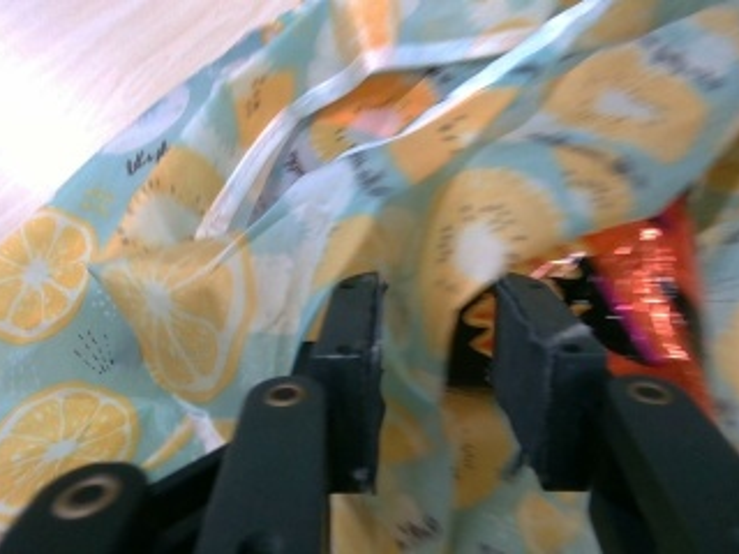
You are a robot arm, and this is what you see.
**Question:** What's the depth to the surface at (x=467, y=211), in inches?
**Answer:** 5.4 inches

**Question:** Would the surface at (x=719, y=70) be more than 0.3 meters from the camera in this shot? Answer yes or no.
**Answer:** no

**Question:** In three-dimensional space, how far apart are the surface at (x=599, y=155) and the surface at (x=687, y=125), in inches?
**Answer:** 1.2 inches

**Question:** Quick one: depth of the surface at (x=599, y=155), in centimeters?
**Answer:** 14.1 centimeters

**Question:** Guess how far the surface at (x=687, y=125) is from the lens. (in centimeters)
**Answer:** 14.3 centimeters

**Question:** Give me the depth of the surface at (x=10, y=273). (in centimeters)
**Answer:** 21.0 centimeters

